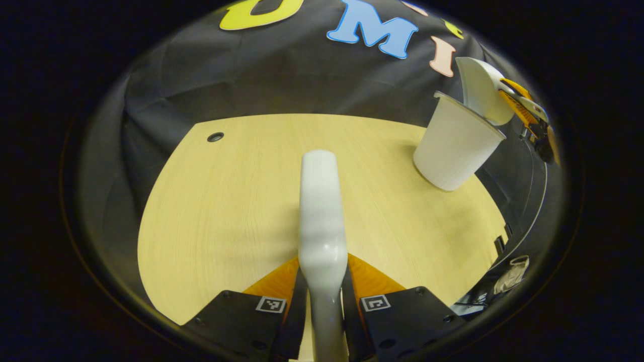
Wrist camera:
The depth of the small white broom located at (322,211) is 11.8 centimetres.
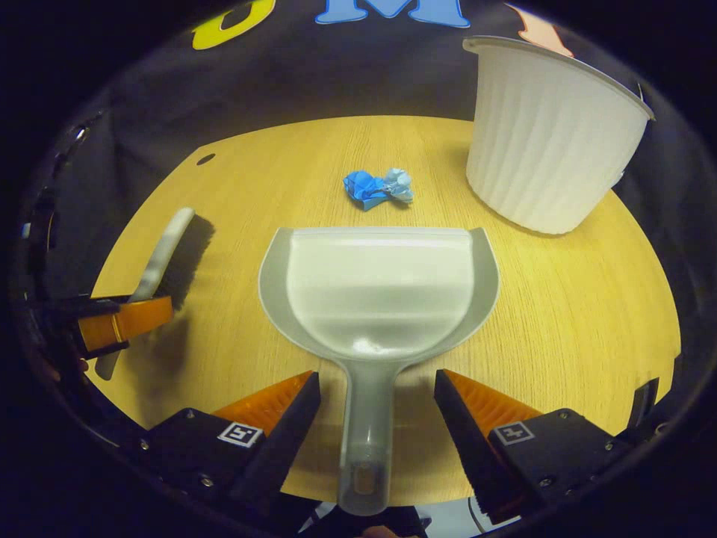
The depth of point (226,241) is 27.7 centimetres.
